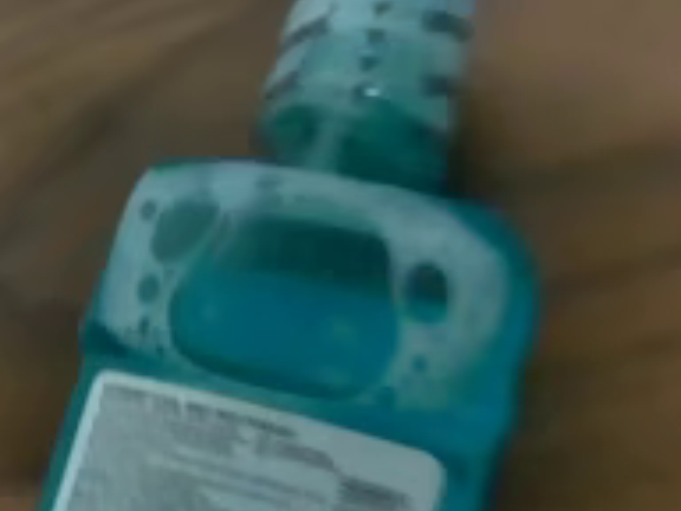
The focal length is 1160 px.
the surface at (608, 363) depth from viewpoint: 207 millimeters
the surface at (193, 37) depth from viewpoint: 243 millimeters
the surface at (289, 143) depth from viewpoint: 193 millimeters
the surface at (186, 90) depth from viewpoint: 240 millimeters
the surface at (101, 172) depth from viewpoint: 237 millimeters
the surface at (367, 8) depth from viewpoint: 197 millimeters
